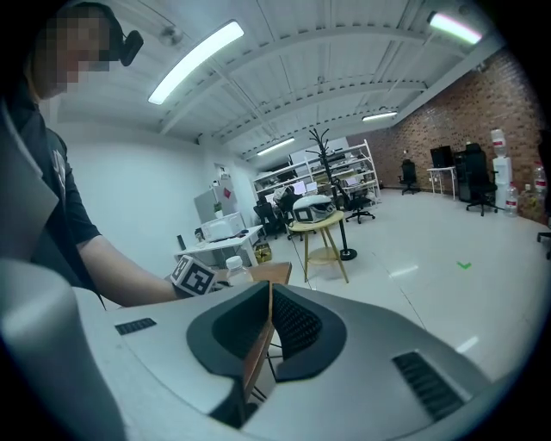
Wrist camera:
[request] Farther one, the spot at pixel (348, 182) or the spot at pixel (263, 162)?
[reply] the spot at pixel (263, 162)
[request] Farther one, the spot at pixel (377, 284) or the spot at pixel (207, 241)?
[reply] the spot at pixel (207, 241)
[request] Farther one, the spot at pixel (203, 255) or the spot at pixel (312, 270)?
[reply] the spot at pixel (203, 255)
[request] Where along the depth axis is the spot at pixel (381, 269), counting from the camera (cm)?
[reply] 118 cm
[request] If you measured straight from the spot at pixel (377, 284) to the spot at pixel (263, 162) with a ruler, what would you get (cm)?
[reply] 479 cm
